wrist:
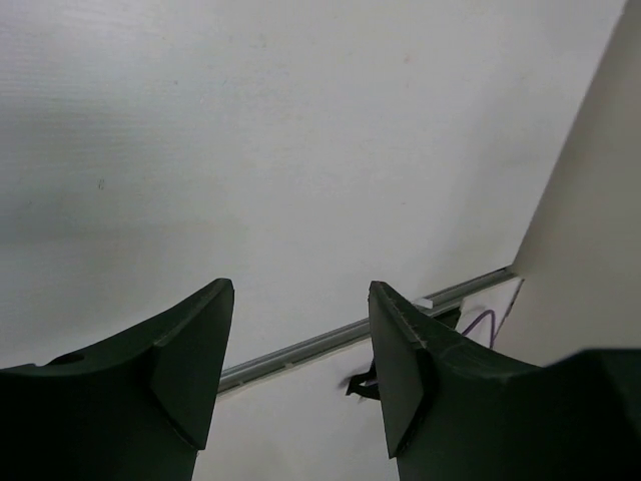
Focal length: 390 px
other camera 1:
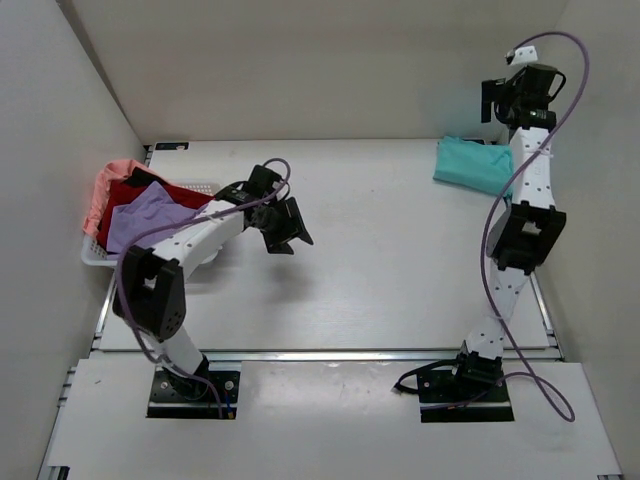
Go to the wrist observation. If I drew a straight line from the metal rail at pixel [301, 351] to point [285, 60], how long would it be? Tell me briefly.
Estimated: 30.7 centimeters.

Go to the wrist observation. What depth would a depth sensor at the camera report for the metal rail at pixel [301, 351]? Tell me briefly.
It's roughly 45.1 centimeters from the lens.

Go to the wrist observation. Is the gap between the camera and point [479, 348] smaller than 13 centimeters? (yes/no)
Yes.

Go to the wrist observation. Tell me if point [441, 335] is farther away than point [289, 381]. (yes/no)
No.

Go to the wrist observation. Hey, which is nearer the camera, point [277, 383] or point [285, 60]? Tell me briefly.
Point [285, 60] is closest.

